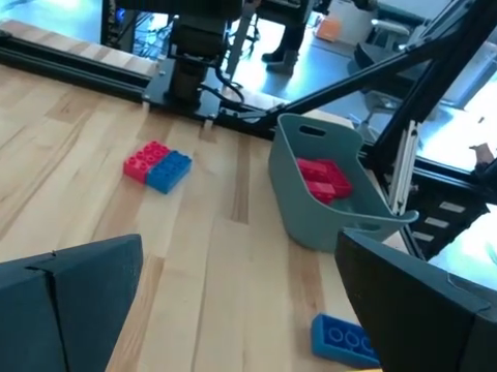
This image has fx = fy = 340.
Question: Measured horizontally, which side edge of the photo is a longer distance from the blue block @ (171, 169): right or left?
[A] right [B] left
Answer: [A] right

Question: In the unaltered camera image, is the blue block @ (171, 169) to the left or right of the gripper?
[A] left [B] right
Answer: [A] left

